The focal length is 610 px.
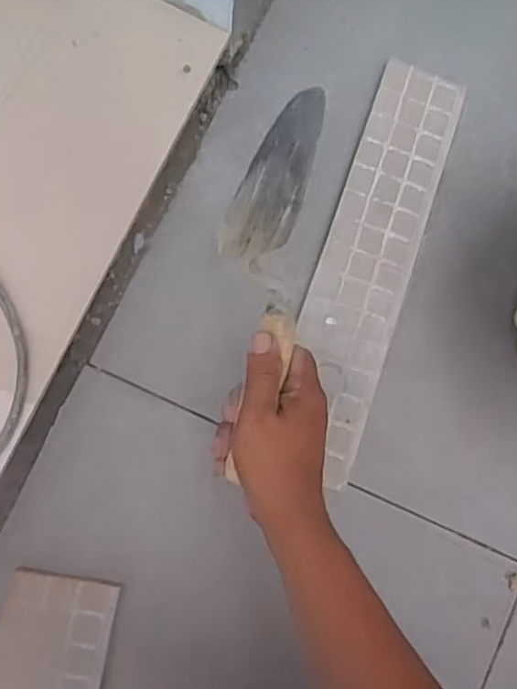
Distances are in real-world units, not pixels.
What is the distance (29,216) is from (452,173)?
0.35 m

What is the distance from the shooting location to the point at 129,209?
0.43 m

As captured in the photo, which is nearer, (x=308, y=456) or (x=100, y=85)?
(x=308, y=456)

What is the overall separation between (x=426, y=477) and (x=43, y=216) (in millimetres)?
370

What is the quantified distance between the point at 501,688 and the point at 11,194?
1.817 feet

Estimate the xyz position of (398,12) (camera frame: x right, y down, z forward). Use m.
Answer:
(0.129, -0.307, 0.548)

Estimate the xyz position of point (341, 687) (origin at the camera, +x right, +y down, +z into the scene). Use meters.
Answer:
(0.047, 0.193, 0.345)

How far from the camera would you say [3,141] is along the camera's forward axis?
0.44 metres

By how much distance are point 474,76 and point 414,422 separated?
0.32 meters

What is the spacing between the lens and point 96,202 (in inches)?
16.97

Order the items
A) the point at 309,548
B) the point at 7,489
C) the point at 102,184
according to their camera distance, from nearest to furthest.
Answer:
the point at 309,548 → the point at 102,184 → the point at 7,489

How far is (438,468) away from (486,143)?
0.971ft

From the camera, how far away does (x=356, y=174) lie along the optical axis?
52.2 centimetres

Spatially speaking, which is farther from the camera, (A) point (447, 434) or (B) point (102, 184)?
(A) point (447, 434)

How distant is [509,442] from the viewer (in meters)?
0.53

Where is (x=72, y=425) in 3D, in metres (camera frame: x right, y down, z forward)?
(-0.152, 0.066, 0.510)

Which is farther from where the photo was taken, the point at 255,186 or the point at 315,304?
the point at 315,304

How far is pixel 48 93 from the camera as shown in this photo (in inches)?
17.31

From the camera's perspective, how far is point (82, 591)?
0.50 metres

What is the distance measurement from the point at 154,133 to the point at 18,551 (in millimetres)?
343

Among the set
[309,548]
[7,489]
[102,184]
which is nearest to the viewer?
[309,548]

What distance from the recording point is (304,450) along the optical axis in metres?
0.39

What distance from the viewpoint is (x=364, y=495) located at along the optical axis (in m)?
0.51
